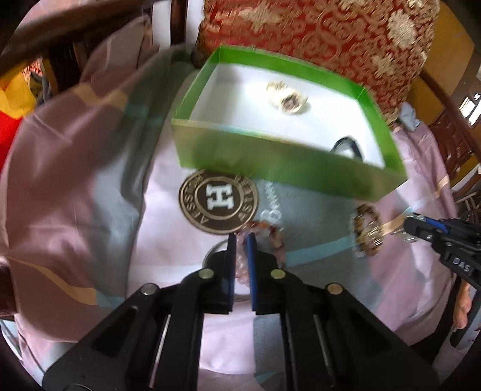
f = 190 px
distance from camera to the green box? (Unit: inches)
6.5 inches

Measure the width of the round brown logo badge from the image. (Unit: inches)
3.1 inches

